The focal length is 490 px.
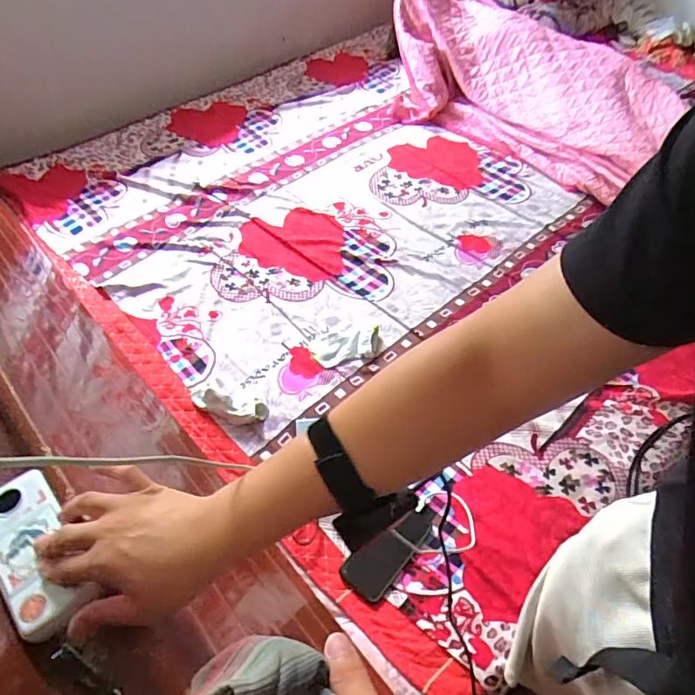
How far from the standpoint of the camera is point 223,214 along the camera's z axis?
1.342 m

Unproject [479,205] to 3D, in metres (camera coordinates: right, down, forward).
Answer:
(0.375, -0.403, 1.388)

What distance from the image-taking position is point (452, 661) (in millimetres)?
705

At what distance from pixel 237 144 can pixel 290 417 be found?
3.338ft

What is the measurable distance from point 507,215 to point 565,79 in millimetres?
629

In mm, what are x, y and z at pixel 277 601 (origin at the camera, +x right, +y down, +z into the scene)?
(-109, 393, 757)

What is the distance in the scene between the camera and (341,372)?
3.373 ft

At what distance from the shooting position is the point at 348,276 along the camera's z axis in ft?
3.946

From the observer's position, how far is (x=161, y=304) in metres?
1.136

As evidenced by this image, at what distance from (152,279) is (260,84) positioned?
0.949m

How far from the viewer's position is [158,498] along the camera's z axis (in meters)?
0.402

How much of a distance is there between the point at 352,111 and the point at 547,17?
106.5 cm

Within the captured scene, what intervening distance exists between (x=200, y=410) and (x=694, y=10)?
257.7cm

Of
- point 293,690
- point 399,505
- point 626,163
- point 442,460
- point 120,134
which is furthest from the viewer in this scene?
point 120,134

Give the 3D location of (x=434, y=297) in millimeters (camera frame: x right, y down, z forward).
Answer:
(207, -119, 1164)

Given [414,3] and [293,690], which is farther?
[414,3]

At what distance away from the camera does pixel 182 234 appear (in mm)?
1284

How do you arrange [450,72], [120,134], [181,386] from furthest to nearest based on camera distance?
[450,72], [120,134], [181,386]

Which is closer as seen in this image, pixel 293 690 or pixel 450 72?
pixel 293 690

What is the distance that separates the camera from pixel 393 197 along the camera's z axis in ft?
4.605

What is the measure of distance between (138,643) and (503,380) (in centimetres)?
36.7

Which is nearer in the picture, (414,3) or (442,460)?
(442,460)

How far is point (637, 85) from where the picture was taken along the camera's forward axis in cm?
158.7
